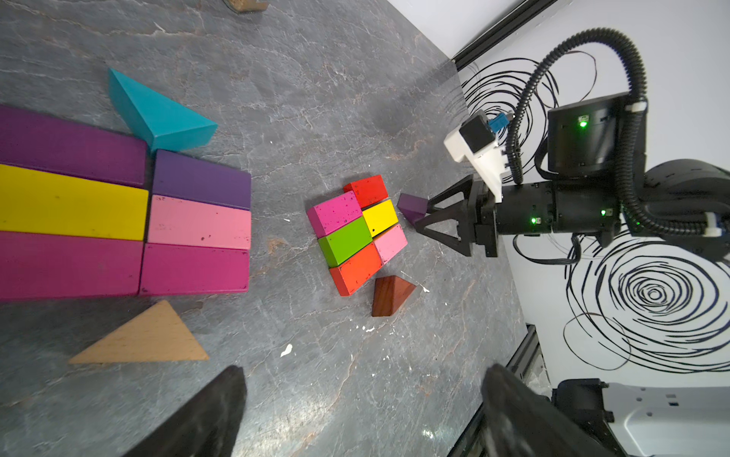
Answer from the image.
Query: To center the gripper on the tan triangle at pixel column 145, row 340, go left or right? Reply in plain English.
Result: Easy: left.
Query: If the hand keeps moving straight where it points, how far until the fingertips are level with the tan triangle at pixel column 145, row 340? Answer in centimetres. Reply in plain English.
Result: It's 3.0 cm.
